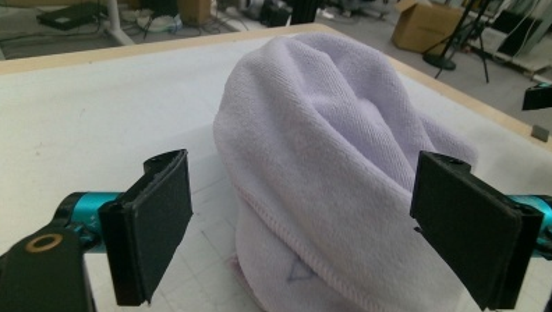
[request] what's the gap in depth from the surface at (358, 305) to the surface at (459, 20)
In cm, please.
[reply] 220.0 cm
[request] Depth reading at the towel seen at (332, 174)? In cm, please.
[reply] 13.6 cm
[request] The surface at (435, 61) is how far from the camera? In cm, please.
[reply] 239.7 cm
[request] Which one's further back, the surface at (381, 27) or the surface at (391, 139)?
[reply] the surface at (381, 27)
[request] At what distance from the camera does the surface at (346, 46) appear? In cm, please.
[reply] 18.7 cm
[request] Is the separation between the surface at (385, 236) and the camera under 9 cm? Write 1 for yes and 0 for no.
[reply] 0
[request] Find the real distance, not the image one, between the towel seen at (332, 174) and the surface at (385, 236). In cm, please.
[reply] 3.5 cm
